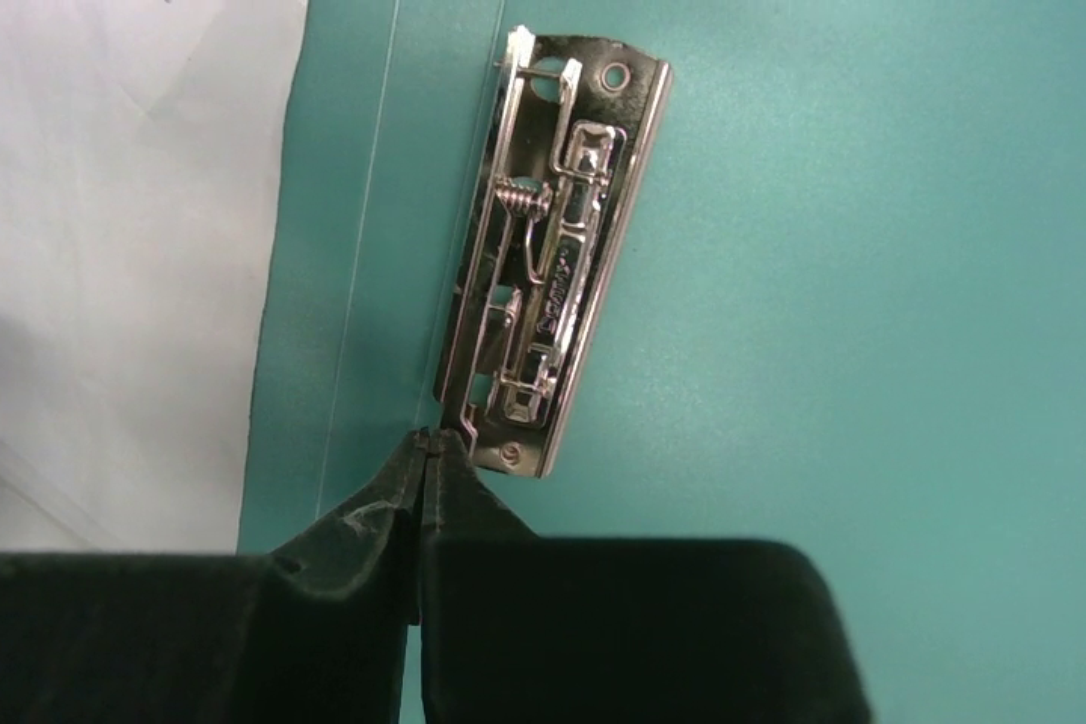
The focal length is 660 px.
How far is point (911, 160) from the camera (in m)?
0.136
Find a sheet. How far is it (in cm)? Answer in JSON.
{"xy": [53, 131], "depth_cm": 13.6}
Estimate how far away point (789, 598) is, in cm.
3.2
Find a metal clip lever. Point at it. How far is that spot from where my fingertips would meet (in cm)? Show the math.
Where the fingertips would meet: at (426, 446), depth ≈ 14.9 cm
Metal clip lever: at (581, 89), depth ≈ 13.0 cm
Ahead = object depth − fingertip depth = 13.0 − 14.9 = -1.9 cm
Right of the fingertips ≈ 3.2 cm
Down from the fingertips ≈ -7.3 cm
Distance = √(ahead² + right² + down²) = √((-1.9)² + 3.2² + (-7.3)²) = 8.2 cm
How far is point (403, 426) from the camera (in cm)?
15.9
